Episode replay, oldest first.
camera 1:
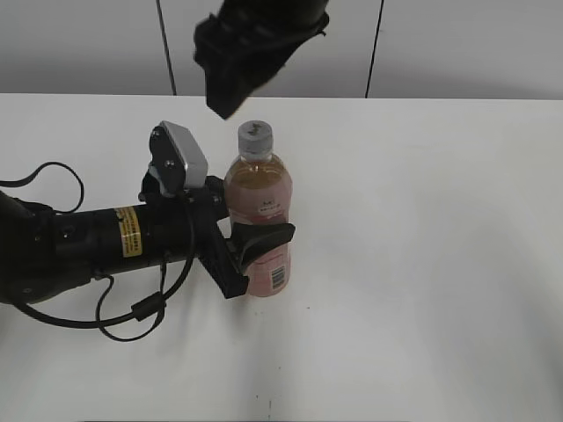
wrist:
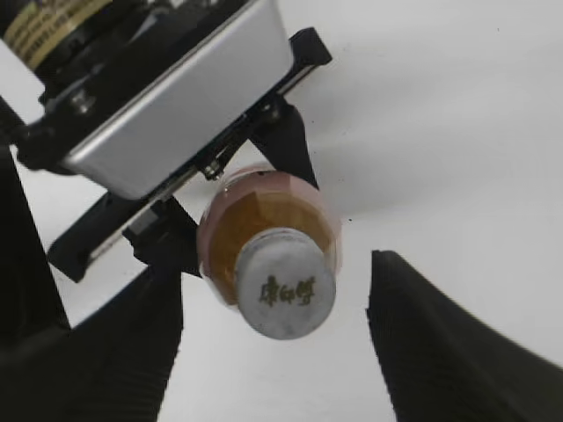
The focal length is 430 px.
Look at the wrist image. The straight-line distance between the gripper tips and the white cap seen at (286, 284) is 2.1 centimetres.
